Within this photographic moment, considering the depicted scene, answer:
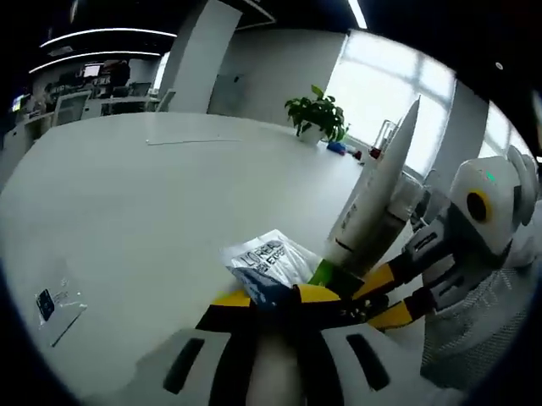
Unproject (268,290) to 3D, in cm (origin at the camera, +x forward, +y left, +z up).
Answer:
(9.5, 0.4, -5.0)

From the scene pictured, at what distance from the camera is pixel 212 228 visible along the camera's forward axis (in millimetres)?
180

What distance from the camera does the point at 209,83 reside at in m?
2.304

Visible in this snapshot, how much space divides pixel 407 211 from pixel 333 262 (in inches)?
3.70

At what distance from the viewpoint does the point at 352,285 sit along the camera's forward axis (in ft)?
0.522

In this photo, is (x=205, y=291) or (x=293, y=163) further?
(x=293, y=163)

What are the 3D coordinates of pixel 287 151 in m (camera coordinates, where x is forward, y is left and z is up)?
(0.610, -0.045, 0.180)

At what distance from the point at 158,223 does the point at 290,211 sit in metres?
0.176

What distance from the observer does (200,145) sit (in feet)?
1.306

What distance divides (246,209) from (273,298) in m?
0.150

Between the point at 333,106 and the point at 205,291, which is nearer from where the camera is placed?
the point at 205,291

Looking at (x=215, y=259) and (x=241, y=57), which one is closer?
(x=215, y=259)

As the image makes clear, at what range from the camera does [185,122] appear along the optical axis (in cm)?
60.6

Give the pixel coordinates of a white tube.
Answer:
(377, 199)

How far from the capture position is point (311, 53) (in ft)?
6.668

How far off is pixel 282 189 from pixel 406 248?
22.8cm

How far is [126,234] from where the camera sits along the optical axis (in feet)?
0.414

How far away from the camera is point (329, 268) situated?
0.567 ft
